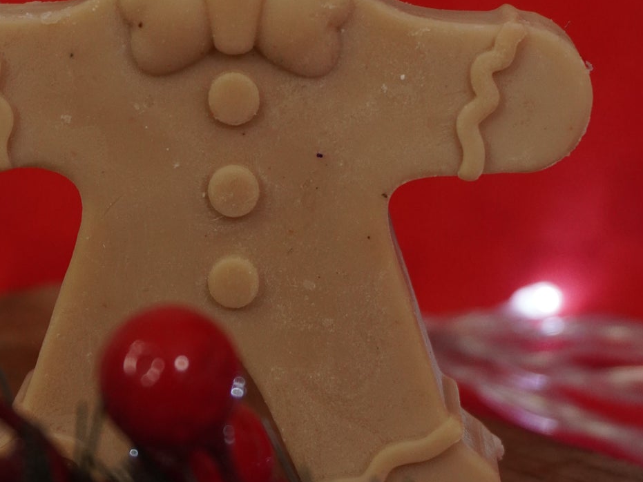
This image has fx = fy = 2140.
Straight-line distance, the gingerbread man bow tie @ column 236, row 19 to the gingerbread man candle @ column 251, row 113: 0.011 m.
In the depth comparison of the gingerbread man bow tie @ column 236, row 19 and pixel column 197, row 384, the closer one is pixel column 197, row 384.
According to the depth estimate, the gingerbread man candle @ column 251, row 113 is 0.228 m from the camera.
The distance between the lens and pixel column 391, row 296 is 0.231 m.
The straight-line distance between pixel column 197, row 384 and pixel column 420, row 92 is 0.061 m.
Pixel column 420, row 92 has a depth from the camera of 0.228 m.
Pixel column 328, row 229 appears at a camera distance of 0.231 m.
